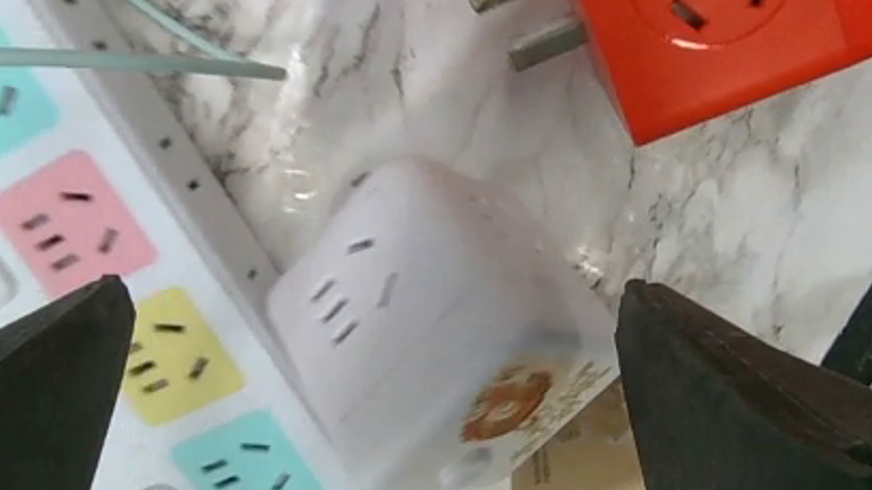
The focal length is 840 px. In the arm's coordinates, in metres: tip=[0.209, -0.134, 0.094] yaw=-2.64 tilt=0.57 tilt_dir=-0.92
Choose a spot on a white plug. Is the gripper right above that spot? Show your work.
White plug: pixel (442, 337)
Going straight down, the gripper lands at: (399, 232)
Gap right in the image ≈ 0.011 m
Gap up in the image ≈ -0.016 m
Image right, in the arm's axes = (cos(yaw), sin(yaw)) = (cos(-2.64), sin(-2.64)) = (-0.877, -0.481)
Image up, in the arm's axes = (-sin(yaw), cos(yaw)) = (0.481, -0.877)
Move = gap right × image right + gap up × image up = 0.011 × (-0.877, -0.481) + (-0.016) × (0.481, -0.877) = (-0.017, 0.009) m
Goal = tip + move = (0.209, -0.134) + (-0.017, 0.009) = (0.192, -0.125) m
Distance to move = √((-0.017)² + 0.009²) = 0.019 m
Lined up (within 0.02 m)? 0.019 < 0.02, so yes
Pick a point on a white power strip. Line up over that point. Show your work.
White power strip: pixel (20, 186)
Going straight down, the gripper lands at: (399, 232)
Gap right in the image ≈ -0.098 m
Gap up in the image ≈ 0.002 m
Image right, in the arm's axes = (cos(yaw), sin(yaw)) = (cos(-2.64), sin(-2.64)) = (-0.877, -0.481)
Image up, in the arm's axes = (-sin(yaw), cos(yaw)) = (0.481, -0.877)
Move = gap right × image right + gap up × image up = -0.098 × (-0.877, -0.481) + 0.002 × (0.481, -0.877) = (0.087, 0.045) m
Goal = tip + move = (0.209, -0.134) + (0.087, 0.045) = (0.296, -0.089) m
Distance to move = √(0.087² + 0.045²) = 0.098 m
Lined up before moving (within 0.02 m)? 0.098 ≥ 0.02, so no
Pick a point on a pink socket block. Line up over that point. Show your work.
Pink socket block: pixel (69, 224)
Going straight down, the gripper lands at: (399, 232)
Gap right in the image ≈ -0.088 m
Gap up in the image ≈ -0.008 m
Image right, in the arm's axes = (cos(yaw), sin(yaw)) = (cos(-2.64), sin(-2.64)) = (-0.877, -0.481)
Image up, in the arm's axes = (-sin(yaw), cos(yaw)) = (0.481, -0.877)
Move = gap right × image right + gap up × image up = -0.088 × (-0.877, -0.481) + (-0.008) × (0.481, -0.877) = (0.073, 0.049) m
Goal = tip + move = (0.209, -0.134) + (0.073, 0.049) = (0.282, -0.085) m
Distance to move = √(0.073² + 0.049²) = 0.088 m
Lined up before moving (within 0.02 m)? 0.088 ≥ 0.02, so no
